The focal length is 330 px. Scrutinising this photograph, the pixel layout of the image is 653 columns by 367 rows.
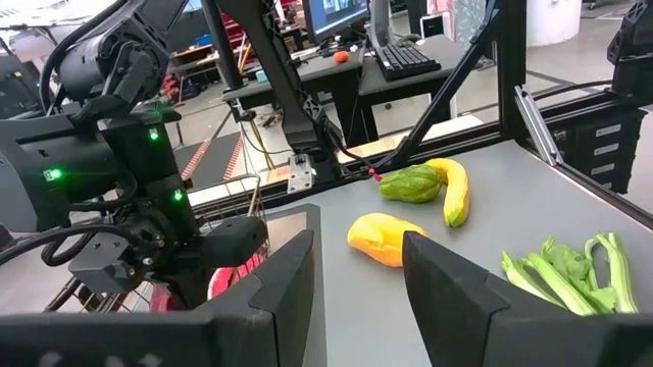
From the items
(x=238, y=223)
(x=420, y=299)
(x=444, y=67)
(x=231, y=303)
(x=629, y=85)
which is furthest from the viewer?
(x=444, y=67)

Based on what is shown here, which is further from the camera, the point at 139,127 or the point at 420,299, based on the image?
the point at 139,127

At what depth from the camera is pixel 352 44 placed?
1162 millimetres

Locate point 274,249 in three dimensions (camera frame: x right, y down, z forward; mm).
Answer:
(-87, 101, 530)

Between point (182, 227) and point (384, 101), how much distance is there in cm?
81.1

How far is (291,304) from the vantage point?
0.070 m

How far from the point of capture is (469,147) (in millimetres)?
623

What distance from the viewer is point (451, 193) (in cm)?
48.6

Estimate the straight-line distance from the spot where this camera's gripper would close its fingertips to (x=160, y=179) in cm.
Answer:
22.4

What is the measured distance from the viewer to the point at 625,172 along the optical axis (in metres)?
0.656

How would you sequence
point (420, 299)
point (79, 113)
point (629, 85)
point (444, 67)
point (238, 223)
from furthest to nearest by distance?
point (444, 67)
point (629, 85)
point (238, 223)
point (79, 113)
point (420, 299)

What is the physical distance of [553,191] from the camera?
1.548 feet

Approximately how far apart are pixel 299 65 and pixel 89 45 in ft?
2.914

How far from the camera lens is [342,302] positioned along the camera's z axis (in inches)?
16.02

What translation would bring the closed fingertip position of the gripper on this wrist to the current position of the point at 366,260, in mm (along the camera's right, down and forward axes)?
(41, 83, 345)

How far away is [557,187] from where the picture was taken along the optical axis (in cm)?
47.8

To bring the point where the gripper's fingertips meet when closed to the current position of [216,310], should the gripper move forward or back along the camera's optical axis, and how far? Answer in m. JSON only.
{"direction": "back", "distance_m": 0.051}

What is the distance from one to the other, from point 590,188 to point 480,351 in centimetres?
52.4

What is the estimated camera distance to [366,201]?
0.571m

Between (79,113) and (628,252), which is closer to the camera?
(79,113)

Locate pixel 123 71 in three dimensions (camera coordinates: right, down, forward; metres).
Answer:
(-0.157, -0.088, 0.250)

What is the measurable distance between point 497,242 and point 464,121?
1.234 ft

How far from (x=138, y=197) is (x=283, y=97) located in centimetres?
31.7

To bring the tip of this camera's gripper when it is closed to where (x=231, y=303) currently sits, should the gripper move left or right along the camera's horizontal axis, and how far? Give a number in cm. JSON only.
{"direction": "left", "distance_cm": 2.8}

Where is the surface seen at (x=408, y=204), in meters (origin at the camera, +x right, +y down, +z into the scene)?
(0.127, 0.029, 0.532)

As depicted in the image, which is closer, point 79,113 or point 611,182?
point 79,113

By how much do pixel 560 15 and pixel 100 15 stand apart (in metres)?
4.468
